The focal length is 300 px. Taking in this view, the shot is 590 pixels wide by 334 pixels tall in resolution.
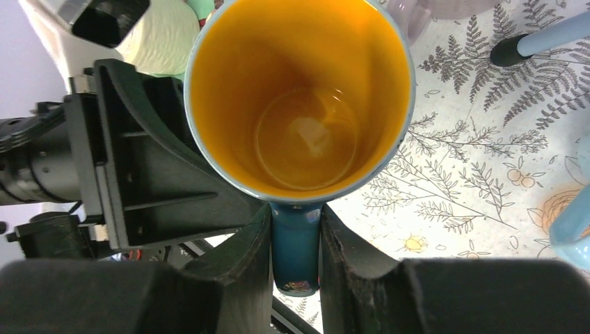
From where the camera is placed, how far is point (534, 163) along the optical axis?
22.8cm

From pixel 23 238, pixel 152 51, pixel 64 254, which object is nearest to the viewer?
pixel 152 51

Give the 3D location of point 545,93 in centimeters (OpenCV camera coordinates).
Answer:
(18.3, -5.7, 22.0)

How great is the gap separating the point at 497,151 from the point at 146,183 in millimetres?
257

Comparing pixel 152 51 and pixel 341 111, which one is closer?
pixel 341 111

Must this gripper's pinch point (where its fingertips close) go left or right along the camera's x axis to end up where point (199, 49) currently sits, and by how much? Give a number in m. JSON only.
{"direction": "left", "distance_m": 0.036}

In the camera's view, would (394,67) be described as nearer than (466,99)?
Yes

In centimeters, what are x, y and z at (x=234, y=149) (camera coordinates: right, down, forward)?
(-2.8, -0.9, 13.4)

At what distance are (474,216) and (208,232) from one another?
21.5 cm

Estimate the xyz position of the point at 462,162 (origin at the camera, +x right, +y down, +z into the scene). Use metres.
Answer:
(0.139, -0.007, 0.252)

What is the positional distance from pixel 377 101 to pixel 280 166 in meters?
0.06

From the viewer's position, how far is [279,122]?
0.532 ft

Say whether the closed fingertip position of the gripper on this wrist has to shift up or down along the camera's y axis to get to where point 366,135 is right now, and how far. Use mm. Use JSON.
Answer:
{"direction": "up", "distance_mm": 35}

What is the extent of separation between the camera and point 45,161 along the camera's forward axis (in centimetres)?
17.1

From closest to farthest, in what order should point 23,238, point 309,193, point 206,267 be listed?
point 206,267 → point 309,193 → point 23,238

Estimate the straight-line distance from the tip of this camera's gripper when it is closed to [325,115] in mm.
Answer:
51

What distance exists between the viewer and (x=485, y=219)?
0.25m

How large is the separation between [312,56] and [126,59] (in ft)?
0.89

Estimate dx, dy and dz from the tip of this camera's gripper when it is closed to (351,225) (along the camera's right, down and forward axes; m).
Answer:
(0.056, 0.038, 0.159)

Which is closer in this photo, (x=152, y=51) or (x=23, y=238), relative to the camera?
(x=152, y=51)

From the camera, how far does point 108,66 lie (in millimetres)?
148

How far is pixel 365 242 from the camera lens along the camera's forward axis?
0.300 feet

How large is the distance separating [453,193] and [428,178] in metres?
0.02

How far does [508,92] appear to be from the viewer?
0.758 ft

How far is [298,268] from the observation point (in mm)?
124

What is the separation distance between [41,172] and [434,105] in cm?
28.6

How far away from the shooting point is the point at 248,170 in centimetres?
13.5
